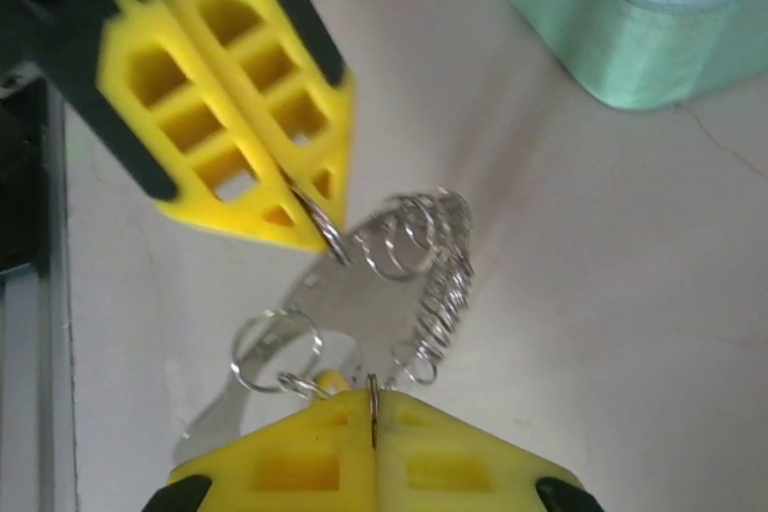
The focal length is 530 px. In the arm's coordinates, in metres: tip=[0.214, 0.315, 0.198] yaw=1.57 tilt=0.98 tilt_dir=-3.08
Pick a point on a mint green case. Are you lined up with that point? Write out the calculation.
Mint green case: at (663, 6)
Spot straight below the gripper: (408, 487)
Offset right in the picture ≈ 0.143 m
Offset up in the picture ≈ 0.221 m
Picture right, in the arm's axes = (cos(yaw), sin(yaw)) = (cos(1.57), sin(1.57)) = (0.001, 1.000)
Picture up, in the arm's axes = (-sin(yaw), cos(yaw)) = (-1.000, 0.001)
Move = offset right × picture right + offset up × picture up = 0.143 × (0.001, 1.000) + 0.221 × (-1.000, 0.001) = (-0.221, 0.143) m
New position = tip + move = (0.214, 0.315) + (-0.221, 0.143) = (-0.007, 0.458) m
Length of the move = √((-0.221)² + 0.143²) = 0.263 m
Lined up (within 0.02 m)? 0.263 ≥ 0.02, so no
